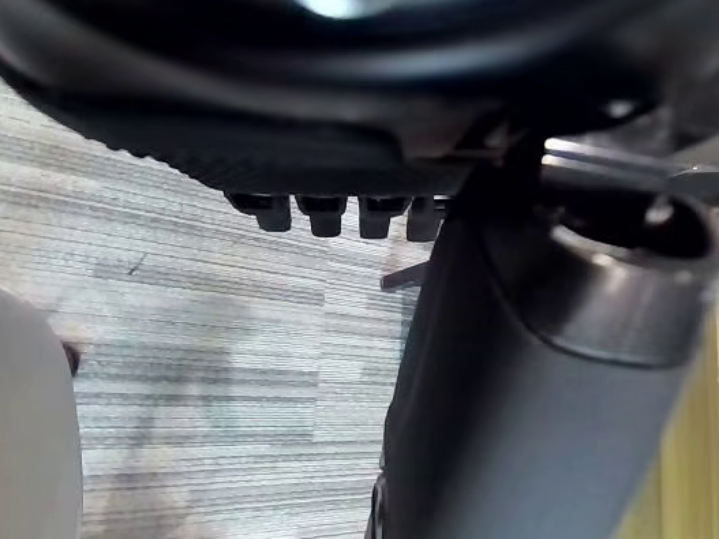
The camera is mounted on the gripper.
Which is further off, the surface at x=96, y=298 or the surface at x=313, y=157?
The surface at x=96, y=298 lies farther out.

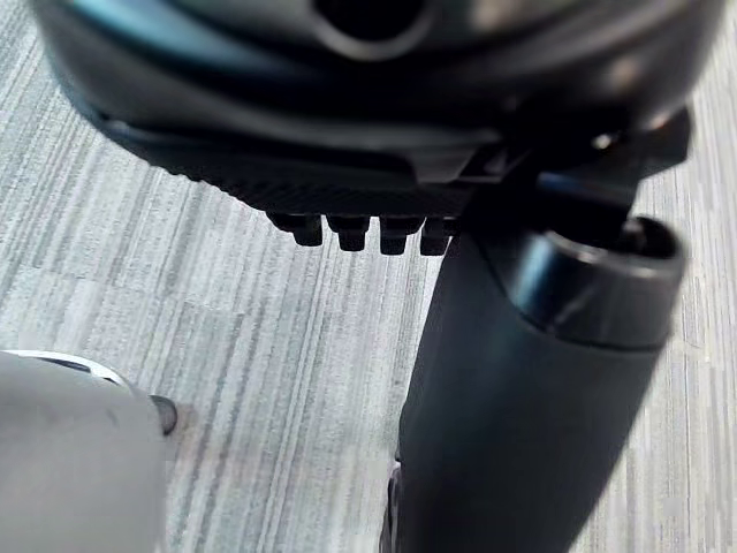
Which is further off, the surface at x=492, y=297 or the surface at x=240, y=274?
The surface at x=240, y=274 lies farther out.

